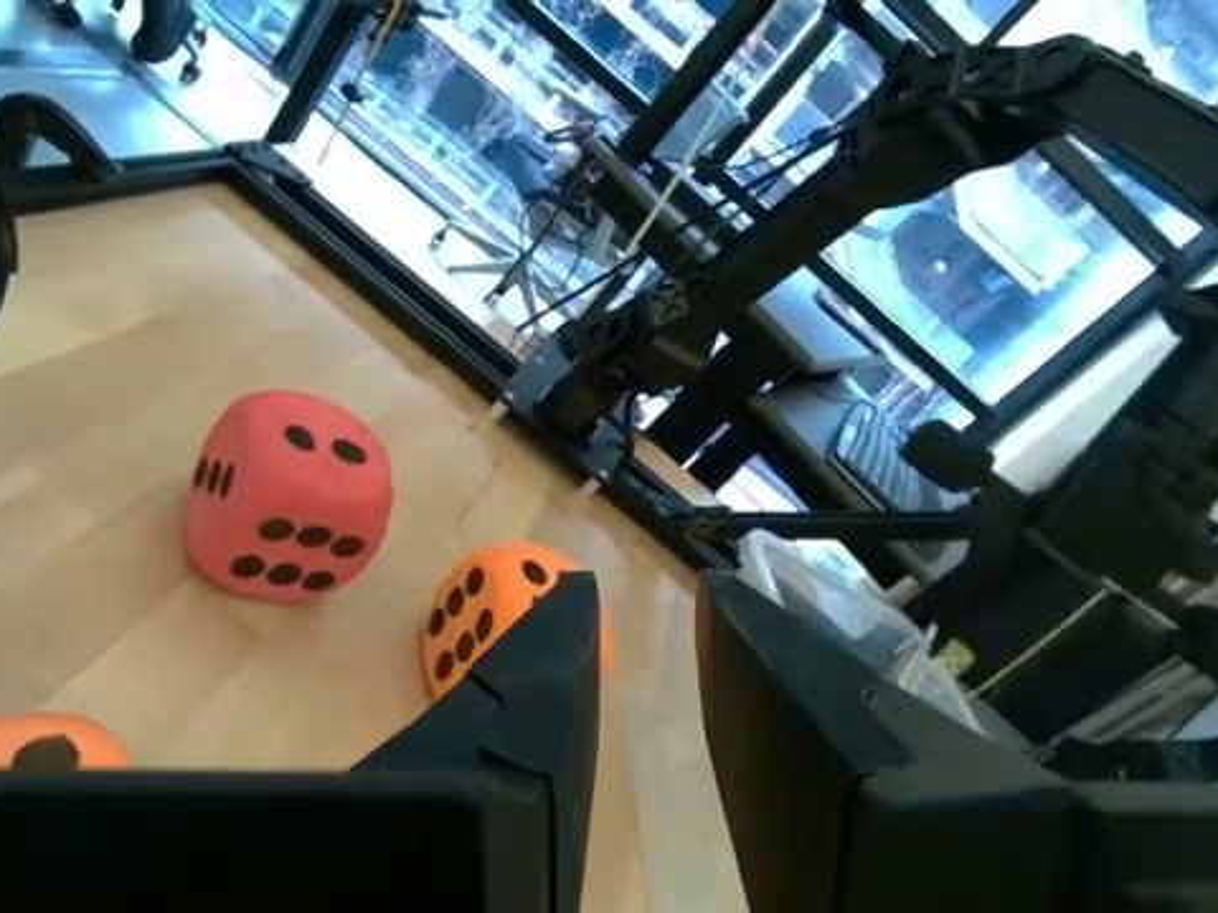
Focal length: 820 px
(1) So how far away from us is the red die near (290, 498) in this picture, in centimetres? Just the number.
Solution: 41.5
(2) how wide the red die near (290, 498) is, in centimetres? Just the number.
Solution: 10.7
